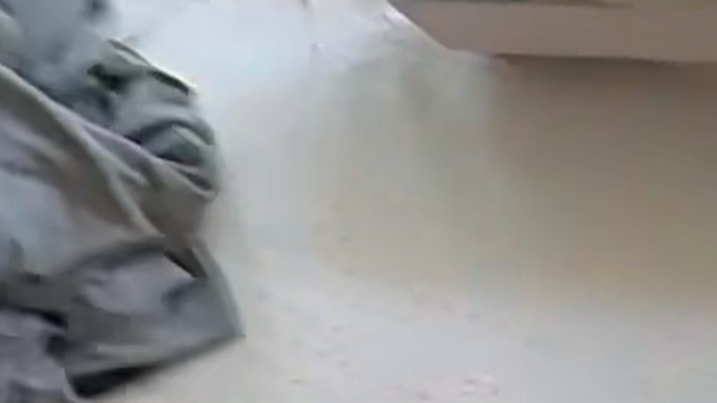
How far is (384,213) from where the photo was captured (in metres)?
0.905

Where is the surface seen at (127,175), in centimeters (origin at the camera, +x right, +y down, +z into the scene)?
(-16.4, -1.8, 81.3)

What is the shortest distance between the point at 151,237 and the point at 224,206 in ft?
0.378

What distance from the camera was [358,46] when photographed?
3.273ft

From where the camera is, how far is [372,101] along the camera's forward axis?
3.167 feet

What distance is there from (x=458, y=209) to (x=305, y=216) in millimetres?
127

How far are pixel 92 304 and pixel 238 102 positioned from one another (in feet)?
0.888

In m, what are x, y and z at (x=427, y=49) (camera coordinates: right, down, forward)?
(0.063, -0.137, 0.974)

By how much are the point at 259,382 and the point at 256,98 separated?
1.040 feet

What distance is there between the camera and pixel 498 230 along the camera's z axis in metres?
0.884

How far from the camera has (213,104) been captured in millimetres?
996

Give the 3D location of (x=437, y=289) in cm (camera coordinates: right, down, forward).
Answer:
(6.3, 6.9, 84.3)

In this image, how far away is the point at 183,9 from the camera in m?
1.091

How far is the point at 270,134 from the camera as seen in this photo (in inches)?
37.95

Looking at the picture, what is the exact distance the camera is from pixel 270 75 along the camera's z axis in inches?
39.63

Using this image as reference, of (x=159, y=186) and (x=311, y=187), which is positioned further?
(x=311, y=187)

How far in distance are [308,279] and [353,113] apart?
181mm

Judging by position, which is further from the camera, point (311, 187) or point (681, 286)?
point (311, 187)

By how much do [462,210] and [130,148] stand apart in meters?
0.265

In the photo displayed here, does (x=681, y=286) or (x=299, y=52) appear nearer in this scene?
(x=681, y=286)

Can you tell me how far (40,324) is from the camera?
773 mm
